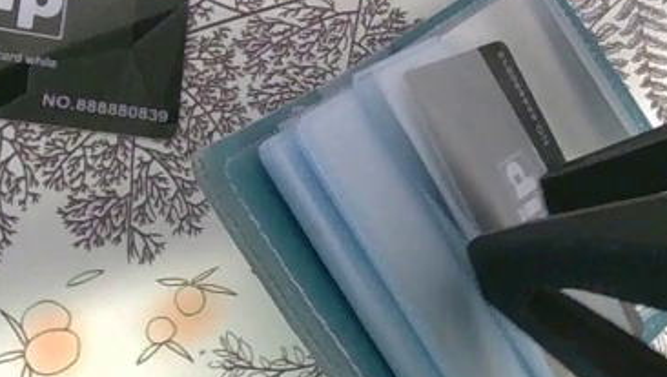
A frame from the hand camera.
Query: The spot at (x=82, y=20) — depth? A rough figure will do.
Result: 0.17 m
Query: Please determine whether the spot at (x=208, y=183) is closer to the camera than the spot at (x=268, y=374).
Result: Yes
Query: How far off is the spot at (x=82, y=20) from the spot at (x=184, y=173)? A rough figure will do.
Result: 0.04 m
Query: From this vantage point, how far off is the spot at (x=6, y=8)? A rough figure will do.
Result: 0.17 m
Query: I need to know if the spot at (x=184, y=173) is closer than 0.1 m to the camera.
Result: No
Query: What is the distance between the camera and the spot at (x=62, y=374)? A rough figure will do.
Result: 0.16 m
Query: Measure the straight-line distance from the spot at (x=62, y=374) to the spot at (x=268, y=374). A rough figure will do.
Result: 0.04 m
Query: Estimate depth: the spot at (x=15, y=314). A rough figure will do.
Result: 0.16 m
